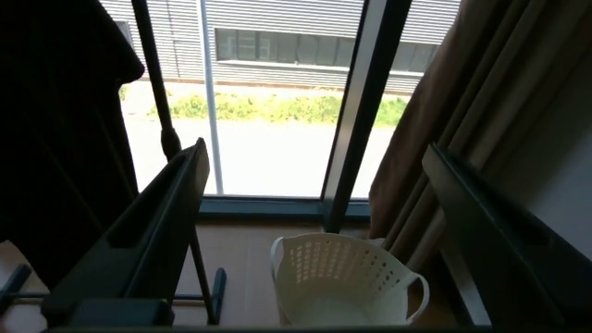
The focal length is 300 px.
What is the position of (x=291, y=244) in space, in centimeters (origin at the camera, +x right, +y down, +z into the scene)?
(-0.3, 27.1, 110.1)

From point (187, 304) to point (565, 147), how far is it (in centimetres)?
128.6

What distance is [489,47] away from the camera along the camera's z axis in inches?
28.75

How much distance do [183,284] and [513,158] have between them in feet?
4.03

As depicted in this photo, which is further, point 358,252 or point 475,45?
point 358,252

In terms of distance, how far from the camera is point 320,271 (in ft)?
3.83

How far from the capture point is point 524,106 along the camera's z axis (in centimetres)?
74.2

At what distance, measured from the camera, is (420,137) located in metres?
0.93

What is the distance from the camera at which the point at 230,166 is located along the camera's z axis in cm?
156.6

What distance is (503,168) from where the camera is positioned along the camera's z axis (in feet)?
2.84

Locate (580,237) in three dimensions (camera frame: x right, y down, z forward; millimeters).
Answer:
(640, 145, 656)

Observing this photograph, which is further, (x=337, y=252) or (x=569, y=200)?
(x=337, y=252)

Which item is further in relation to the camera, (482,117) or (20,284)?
(20,284)

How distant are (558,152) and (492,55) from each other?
0.28 m

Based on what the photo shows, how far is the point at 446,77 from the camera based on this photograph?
0.80 metres

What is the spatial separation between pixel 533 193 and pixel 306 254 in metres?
0.73

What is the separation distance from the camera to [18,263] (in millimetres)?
1198

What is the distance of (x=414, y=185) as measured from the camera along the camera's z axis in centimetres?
111.0

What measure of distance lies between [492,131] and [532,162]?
0.12 meters

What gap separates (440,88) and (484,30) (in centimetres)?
16.6

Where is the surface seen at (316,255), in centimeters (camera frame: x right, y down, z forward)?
(9.3, 32.6, 115.3)
